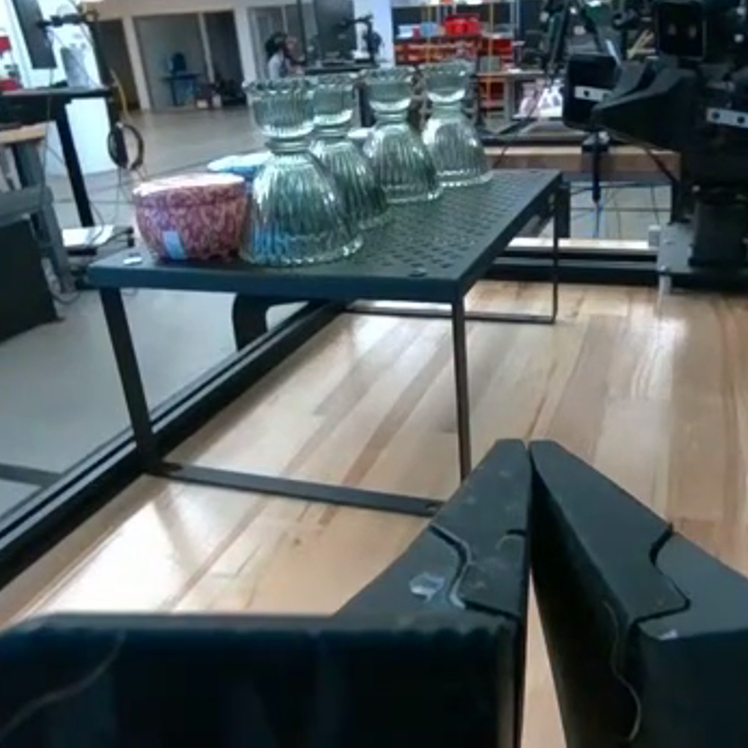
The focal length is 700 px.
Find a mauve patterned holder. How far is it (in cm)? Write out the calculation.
Pixel: (189, 206)
Edge pixels: (137, 223), (247, 212)
Size in pixels = sqrt((247 - 137)^2 + (223 - 212)^2) = 111 px
True size ≈ 6.1 cm
Distance from the camera = focal length * true size / size in pixels = 700 * 6.1 / 111 = 38.5 cm
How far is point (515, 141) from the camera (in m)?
1.822
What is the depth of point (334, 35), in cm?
343.4
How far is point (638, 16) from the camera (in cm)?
57.2
